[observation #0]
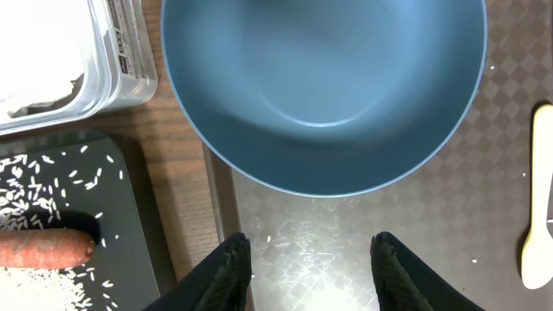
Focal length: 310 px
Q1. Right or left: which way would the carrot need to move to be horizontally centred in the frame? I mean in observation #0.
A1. right

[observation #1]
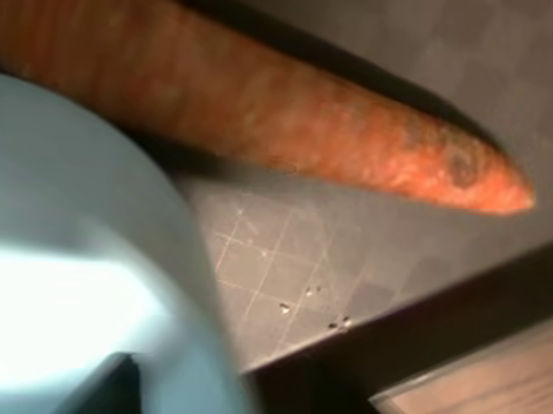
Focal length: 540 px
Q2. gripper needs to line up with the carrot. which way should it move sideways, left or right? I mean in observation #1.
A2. left

